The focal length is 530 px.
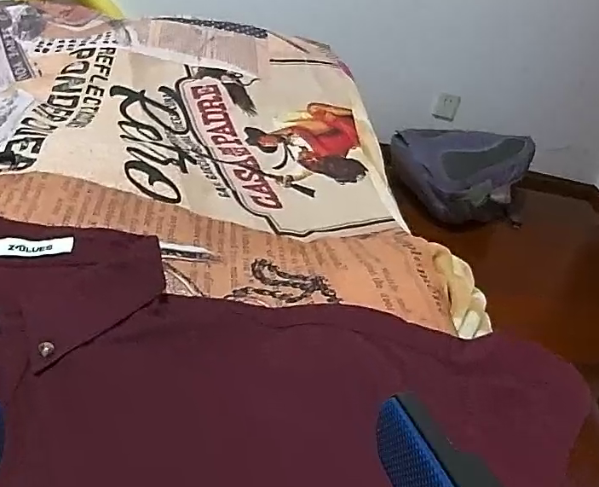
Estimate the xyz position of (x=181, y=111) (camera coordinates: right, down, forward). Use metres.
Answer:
(-0.147, -0.171, 0.647)

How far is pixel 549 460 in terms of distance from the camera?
26.4cm

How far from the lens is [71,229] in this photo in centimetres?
36.8

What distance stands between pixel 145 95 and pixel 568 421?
1.967ft

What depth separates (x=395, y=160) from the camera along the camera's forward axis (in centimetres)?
162.3

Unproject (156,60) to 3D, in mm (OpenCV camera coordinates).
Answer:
(-191, -257, 682)

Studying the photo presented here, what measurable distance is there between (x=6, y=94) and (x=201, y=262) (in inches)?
15.45

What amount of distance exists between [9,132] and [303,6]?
1.179 m

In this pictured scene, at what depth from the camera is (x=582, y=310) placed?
1.416m

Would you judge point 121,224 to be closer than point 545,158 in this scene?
Yes

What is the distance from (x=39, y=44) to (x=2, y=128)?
23.0cm

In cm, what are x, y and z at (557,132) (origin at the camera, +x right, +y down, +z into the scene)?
(102.8, -42.6, 185.2)

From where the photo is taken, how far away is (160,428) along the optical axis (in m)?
0.248

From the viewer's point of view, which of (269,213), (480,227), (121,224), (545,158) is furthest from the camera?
(545,158)

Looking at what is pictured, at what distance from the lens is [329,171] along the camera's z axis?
64.3 centimetres

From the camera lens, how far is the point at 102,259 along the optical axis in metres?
0.350

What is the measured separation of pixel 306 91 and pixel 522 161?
1050 mm

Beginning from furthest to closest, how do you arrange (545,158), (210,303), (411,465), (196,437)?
1. (545,158)
2. (210,303)
3. (196,437)
4. (411,465)

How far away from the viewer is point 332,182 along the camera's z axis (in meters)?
0.626

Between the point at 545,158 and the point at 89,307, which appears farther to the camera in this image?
the point at 545,158

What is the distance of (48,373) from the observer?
10.70 inches

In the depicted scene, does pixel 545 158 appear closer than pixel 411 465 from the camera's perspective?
No

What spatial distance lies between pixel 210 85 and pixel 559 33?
4.883 feet
